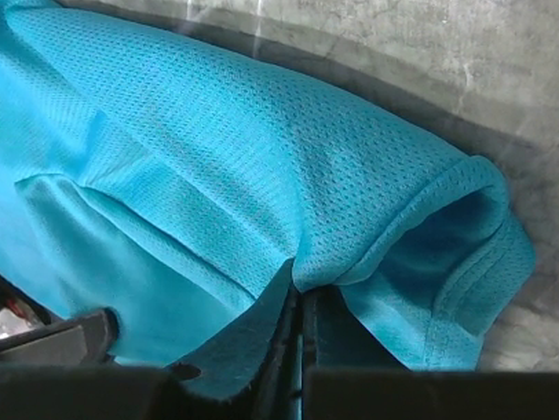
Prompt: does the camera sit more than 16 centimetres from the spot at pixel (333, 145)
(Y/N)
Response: N.

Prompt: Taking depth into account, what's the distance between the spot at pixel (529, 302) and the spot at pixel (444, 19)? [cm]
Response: It's about 7 centimetres.

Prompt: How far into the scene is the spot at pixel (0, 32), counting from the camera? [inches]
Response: Estimated at 7 inches.

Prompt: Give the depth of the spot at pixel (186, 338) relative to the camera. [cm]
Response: Somewhere near 25 centimetres.

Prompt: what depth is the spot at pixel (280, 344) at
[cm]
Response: I'd say 9 centimetres.

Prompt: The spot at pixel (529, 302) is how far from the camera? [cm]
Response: Its depth is about 12 centimetres.

